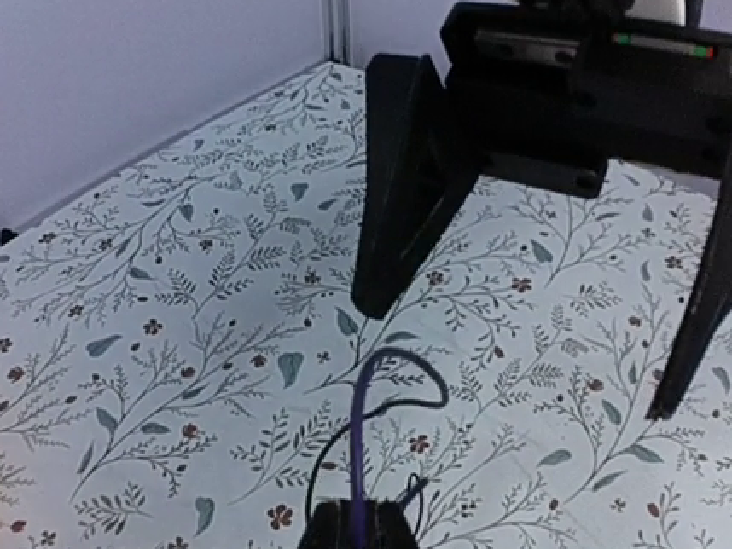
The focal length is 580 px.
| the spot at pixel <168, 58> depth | 64.9 cm. |
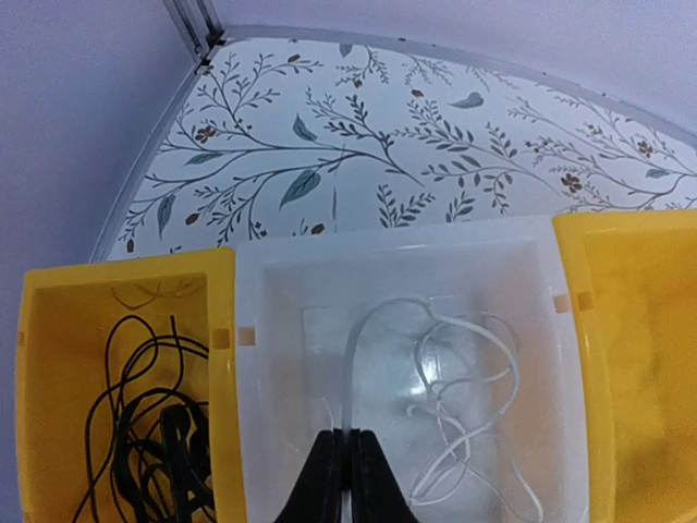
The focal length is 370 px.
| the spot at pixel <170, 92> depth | 32.2 cm. |
